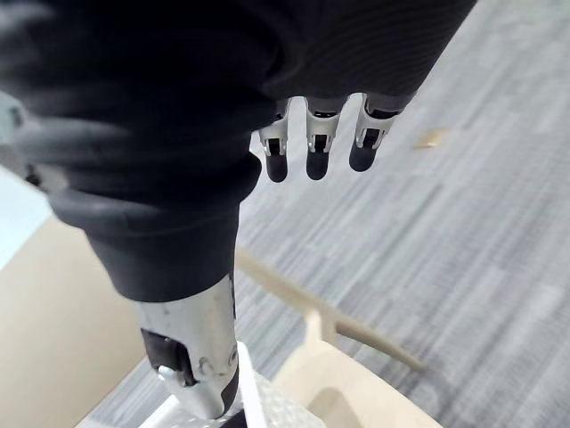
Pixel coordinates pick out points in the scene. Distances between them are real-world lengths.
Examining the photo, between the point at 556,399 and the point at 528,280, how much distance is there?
22.0 centimetres

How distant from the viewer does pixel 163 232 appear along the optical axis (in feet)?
0.16

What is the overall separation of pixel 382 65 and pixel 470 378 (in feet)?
2.23

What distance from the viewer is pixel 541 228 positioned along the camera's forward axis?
1.962 ft

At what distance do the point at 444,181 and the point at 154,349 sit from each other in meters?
0.92

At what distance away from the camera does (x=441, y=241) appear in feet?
2.35

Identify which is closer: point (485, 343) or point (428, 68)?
point (428, 68)

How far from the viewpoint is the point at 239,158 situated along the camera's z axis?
5.4 cm

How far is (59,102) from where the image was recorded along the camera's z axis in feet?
0.13

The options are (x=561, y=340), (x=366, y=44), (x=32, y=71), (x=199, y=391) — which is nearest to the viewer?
(x=32, y=71)

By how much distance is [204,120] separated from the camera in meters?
0.04

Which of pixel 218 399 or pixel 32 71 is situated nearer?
pixel 32 71

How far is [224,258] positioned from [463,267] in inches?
29.59

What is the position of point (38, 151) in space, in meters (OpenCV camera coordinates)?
(-0.040, -0.012, 0.045)

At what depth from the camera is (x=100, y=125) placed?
0.04 metres

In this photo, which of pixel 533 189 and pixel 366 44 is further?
pixel 533 189

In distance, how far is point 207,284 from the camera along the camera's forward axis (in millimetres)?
61

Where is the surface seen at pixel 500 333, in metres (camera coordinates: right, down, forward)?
(0.451, 0.219, 0.540)

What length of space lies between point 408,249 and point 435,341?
0.819ft

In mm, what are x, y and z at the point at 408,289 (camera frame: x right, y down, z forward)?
(341, 169, 700)

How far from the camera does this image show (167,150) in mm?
44

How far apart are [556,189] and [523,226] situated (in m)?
0.13

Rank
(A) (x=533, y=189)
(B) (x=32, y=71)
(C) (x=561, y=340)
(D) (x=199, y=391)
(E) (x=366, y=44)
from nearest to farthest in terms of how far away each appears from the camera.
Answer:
(B) (x=32, y=71) < (E) (x=366, y=44) < (D) (x=199, y=391) < (C) (x=561, y=340) < (A) (x=533, y=189)
